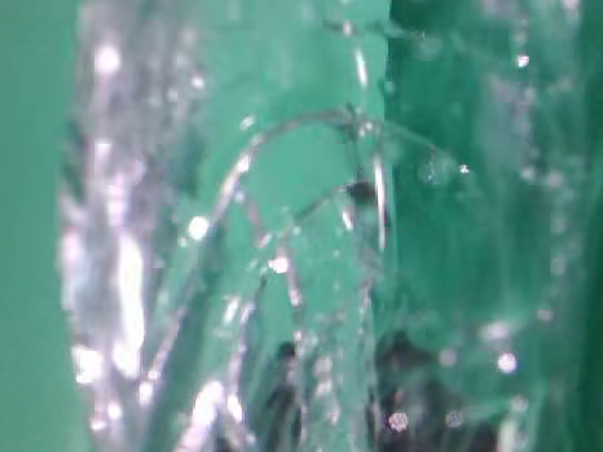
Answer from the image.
Query: Range to point 554,426, in millimeters? Return JSON.
Result: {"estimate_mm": 396}
Query: Distance of point 31,75 from the lens, in millimeters? Return JSON.
Result: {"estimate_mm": 171}
Query: Tell me: point 580,118 or point 9,117, which is nearer the camera? Return JSON.
Result: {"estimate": "point 9,117"}
Query: Where along the depth axis is point 18,323, counting from the camera, in millimeters? Return JSON.
Result: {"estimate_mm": 177}
Query: Estimate depth: point 16,209. (Unit: millimeters) Return JSON.
Result: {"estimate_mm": 172}
Query: depth from camera for point 53,4
(Unit: millimeters) Return JSON.
Result: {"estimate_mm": 174}
